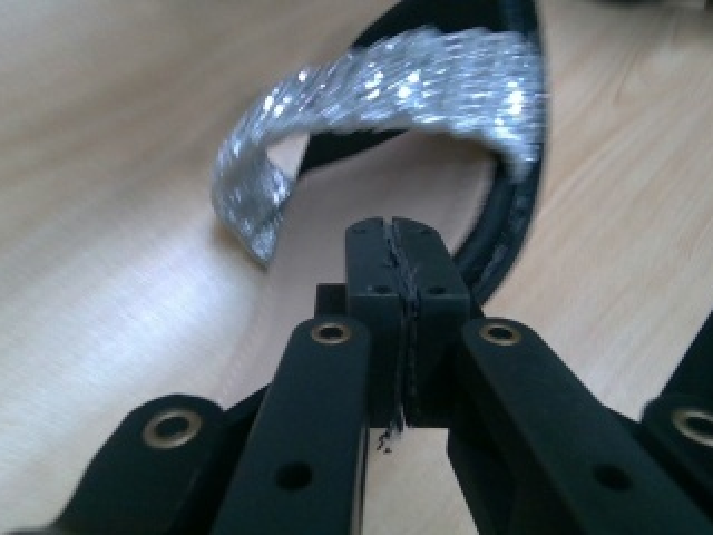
| depth of pixel (562,146) | 23 cm |
| depth of pixel (428,458) | 17 cm |
| depth of pixel (707,21) | 31 cm |
| depth of pixel (613,244) | 22 cm |
| depth of pixel (141,306) | 16 cm |
| depth of pixel (208,458) | 6 cm |
| line length pixel (208,458) to pixel (562,146) | 23 cm |
